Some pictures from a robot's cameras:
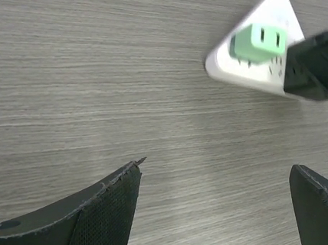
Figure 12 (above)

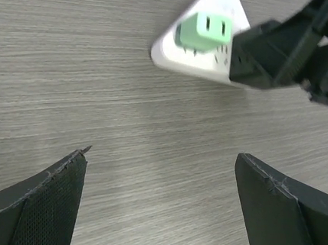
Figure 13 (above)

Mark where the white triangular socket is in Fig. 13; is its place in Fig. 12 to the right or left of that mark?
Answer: Right.
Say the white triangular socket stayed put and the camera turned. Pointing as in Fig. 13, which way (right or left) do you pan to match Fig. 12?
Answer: Left.
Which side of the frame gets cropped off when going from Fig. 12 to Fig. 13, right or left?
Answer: Left.
